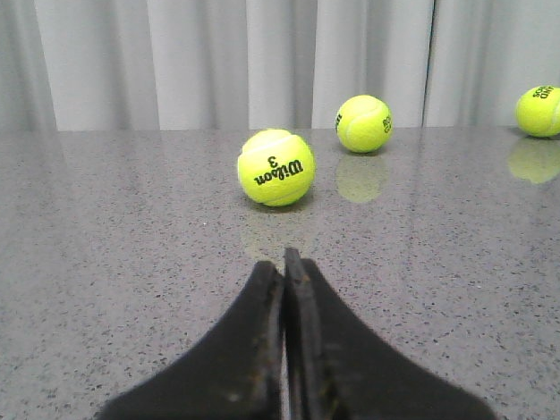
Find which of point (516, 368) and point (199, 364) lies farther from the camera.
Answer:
Probably point (516, 368).
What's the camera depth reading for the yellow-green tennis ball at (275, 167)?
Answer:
Depth: 37.5 centimetres.
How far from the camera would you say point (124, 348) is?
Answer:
Maybe 24.5 centimetres.
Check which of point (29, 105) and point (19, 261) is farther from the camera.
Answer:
My answer is point (29, 105).
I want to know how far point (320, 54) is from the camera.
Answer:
That's 61.7 centimetres.
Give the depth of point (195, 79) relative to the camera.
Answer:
Roughly 64.9 centimetres.
